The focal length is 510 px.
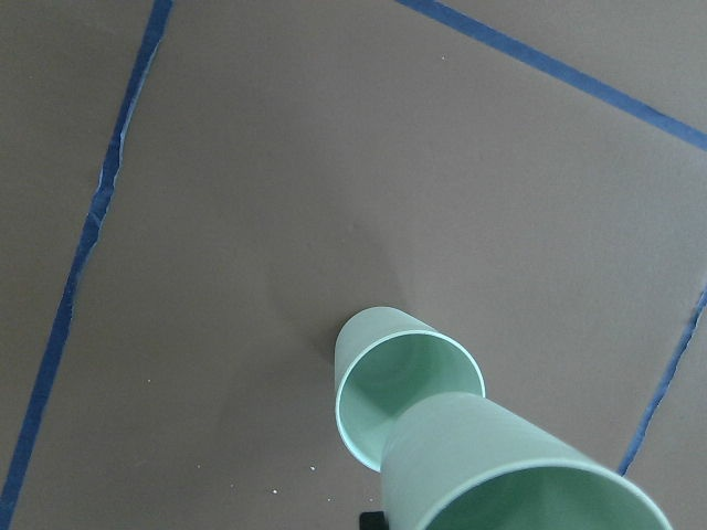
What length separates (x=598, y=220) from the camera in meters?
0.337

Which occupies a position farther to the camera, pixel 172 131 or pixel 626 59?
pixel 626 59

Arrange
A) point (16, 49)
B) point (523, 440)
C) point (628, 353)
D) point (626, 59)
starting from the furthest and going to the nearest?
point (628, 353), point (626, 59), point (16, 49), point (523, 440)

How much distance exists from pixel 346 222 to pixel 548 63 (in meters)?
0.157

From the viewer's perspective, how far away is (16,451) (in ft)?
1.011

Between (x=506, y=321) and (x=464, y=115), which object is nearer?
(x=464, y=115)

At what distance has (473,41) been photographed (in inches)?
11.94

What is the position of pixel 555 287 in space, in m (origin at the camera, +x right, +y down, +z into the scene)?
(0.134, 0.014, 0.342)

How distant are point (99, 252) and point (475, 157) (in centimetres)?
23.0

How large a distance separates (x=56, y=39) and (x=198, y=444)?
0.247 meters

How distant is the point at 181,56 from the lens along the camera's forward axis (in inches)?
11.07

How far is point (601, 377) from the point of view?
360 millimetres

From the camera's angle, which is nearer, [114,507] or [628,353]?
[114,507]

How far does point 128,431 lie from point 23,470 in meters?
0.066

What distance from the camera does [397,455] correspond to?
17.8 centimetres

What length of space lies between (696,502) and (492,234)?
276 mm

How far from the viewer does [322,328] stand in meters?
0.324

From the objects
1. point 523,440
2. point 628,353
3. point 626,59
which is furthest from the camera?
point 628,353

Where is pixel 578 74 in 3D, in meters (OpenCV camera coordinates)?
(0.139, -0.119, 0.317)

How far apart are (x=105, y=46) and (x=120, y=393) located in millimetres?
199

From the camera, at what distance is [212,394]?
0.321 meters

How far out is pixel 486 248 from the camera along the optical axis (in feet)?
1.081

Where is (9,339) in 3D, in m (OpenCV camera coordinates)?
(-0.200, 0.042, 0.296)
